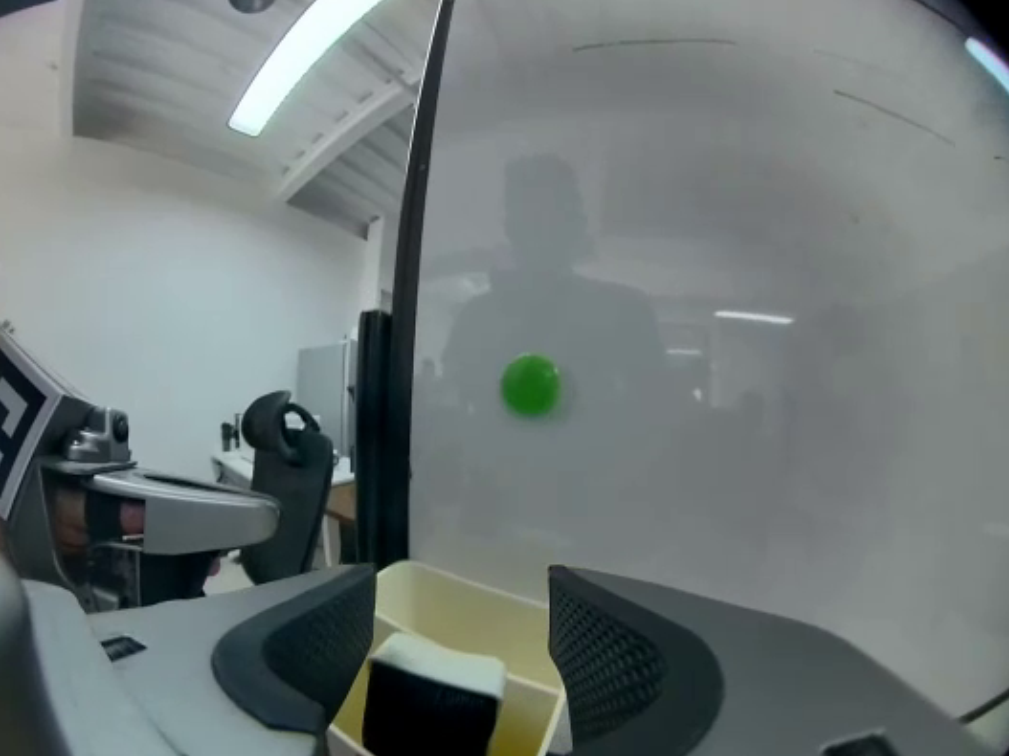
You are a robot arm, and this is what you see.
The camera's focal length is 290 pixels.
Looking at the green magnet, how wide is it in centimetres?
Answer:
2.8
